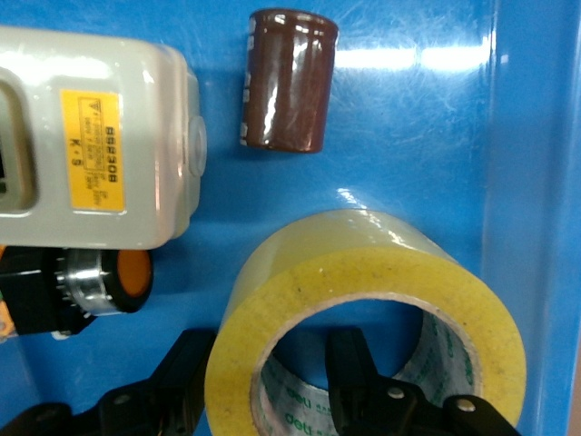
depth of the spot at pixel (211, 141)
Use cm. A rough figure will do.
That's 14 cm.
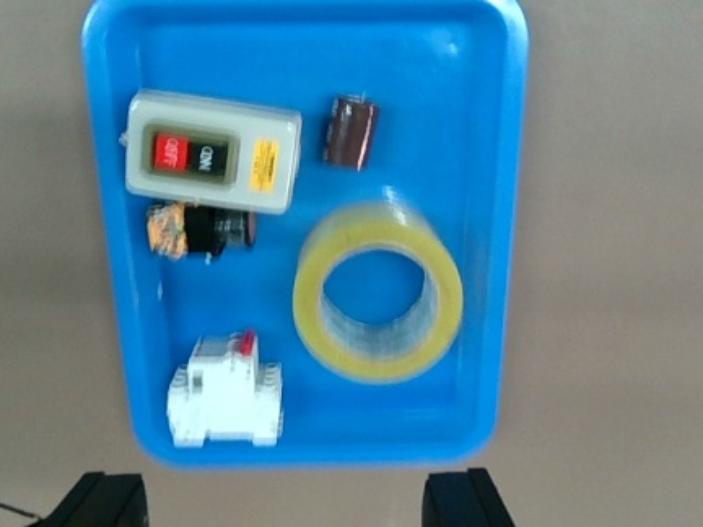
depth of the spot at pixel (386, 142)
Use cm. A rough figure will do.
That's 42 cm.
